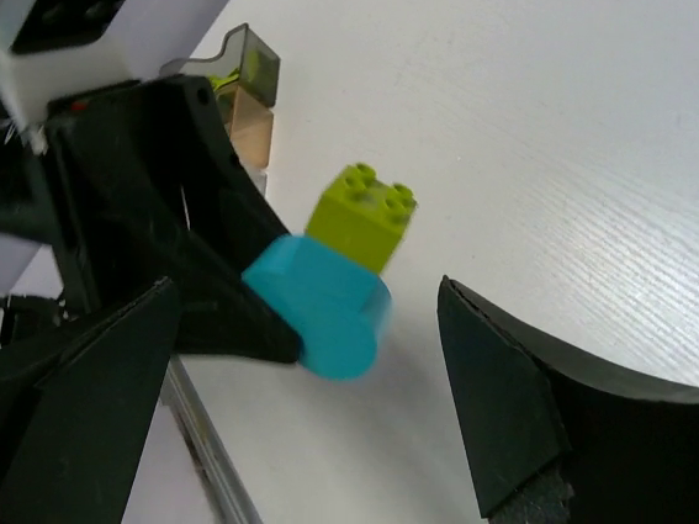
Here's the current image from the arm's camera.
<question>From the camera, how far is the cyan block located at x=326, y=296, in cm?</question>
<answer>It's 17.5 cm away.</answer>
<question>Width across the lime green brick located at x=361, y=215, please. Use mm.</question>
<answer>30 mm wide.</answer>
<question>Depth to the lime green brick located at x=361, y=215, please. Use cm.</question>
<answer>15.8 cm or so.</answer>
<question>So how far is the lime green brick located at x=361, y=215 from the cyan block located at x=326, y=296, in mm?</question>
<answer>Around 35 mm, point to point.</answer>
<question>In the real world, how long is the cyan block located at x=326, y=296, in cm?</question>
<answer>I'd guess 5.8 cm.</answer>
